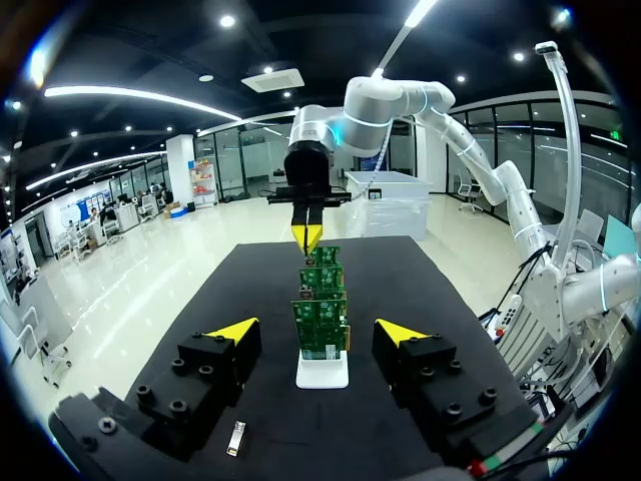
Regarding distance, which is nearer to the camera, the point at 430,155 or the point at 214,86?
the point at 214,86

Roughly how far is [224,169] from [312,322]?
20.529ft

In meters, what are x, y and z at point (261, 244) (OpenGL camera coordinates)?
(-0.239, 0.000, -0.806)

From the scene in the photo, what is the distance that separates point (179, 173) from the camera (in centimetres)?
488.0

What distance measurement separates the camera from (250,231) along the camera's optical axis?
10.664 ft

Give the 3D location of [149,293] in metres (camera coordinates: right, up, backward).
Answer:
(-1.973, -0.560, -1.757)

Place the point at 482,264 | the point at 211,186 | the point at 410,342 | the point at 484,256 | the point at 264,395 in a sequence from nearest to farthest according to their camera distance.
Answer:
the point at 410,342 < the point at 264,395 < the point at 482,264 < the point at 484,256 < the point at 211,186

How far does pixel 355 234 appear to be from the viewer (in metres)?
2.77

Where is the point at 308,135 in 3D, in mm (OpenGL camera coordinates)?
(-23, 184, -325)

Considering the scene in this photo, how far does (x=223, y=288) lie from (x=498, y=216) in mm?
4984

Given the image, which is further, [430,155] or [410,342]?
[430,155]

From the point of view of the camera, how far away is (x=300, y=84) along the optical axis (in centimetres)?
306.6

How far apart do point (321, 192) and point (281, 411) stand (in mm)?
339

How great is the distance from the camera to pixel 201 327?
1.248 ft

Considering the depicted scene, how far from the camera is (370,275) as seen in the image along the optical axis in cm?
56.0

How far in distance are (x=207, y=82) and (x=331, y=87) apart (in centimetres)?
252.9

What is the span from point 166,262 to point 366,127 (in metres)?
3.16

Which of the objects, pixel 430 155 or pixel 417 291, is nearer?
pixel 417 291

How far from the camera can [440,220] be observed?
10.942ft

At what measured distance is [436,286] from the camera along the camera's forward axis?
479 millimetres

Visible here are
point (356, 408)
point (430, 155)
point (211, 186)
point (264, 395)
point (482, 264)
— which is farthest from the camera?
point (211, 186)

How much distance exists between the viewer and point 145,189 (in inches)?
191.99

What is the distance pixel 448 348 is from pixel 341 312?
0.19m
